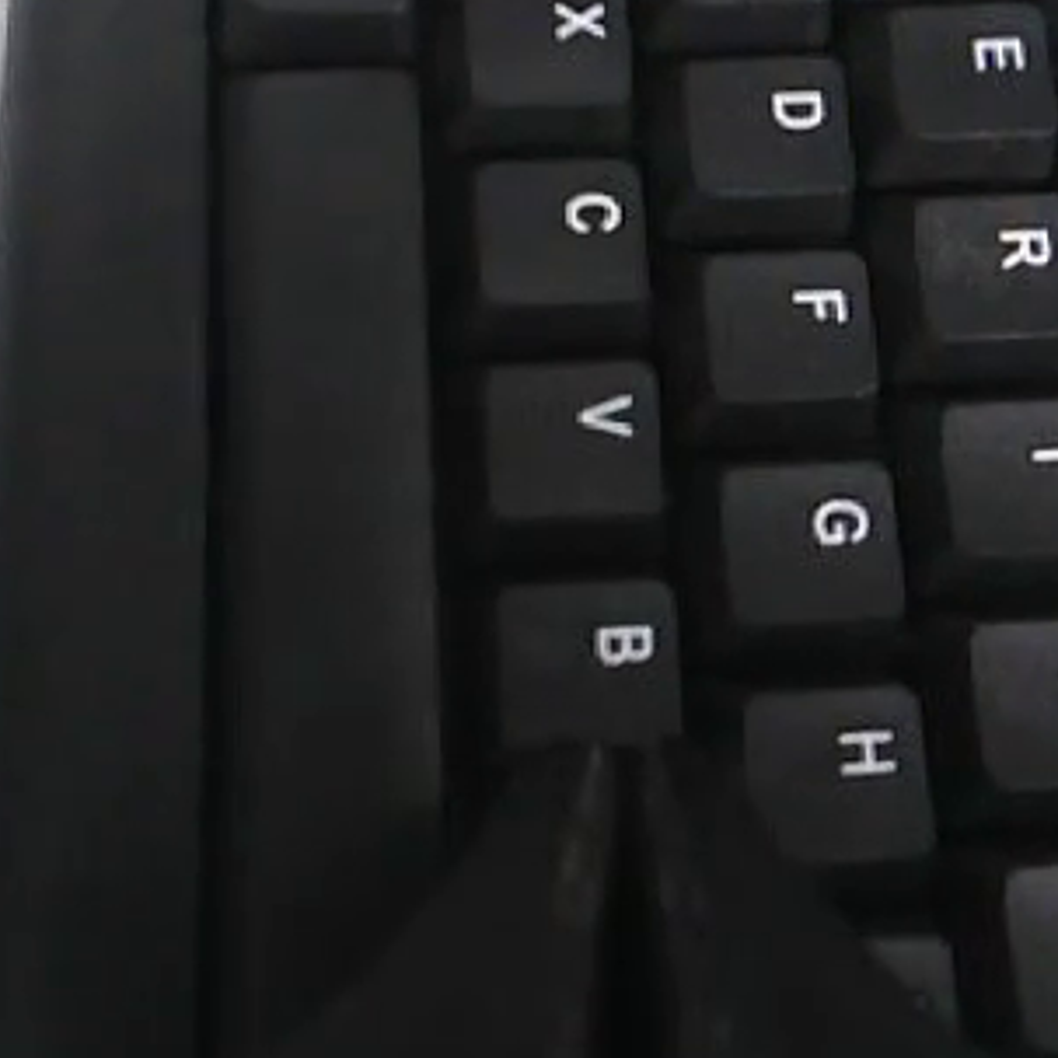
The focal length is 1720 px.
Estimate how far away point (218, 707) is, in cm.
13.6
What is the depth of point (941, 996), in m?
0.130
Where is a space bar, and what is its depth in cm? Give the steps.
Location: (329, 619)
Endpoints: (217, 570), (434, 572)
Size in pixels = sqrt((434 - 217)^2 + (572 - 570)^2) = 217 px
Physical size ≈ 1.7 cm
Depth = focal length * physical size / size in pixels = 1720 * 1.7 / 217 = 13.5 cm
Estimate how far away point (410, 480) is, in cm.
14.0
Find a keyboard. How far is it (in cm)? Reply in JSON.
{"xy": [857, 246], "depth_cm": 15.2}
